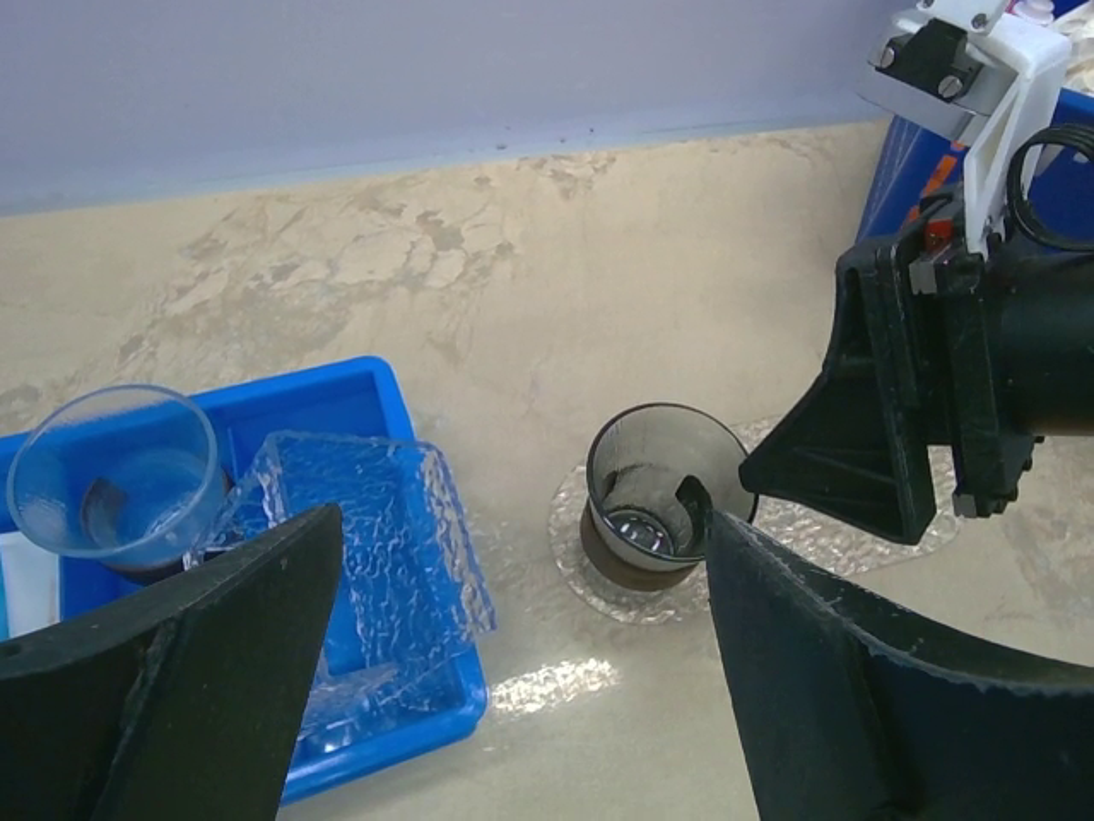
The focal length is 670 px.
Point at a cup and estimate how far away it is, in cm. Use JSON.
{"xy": [115, 483], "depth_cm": 33.3}
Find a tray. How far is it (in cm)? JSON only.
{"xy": [344, 397], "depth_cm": 37.3}
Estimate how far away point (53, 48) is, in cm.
45.1
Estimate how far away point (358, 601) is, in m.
0.35
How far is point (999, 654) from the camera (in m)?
0.07
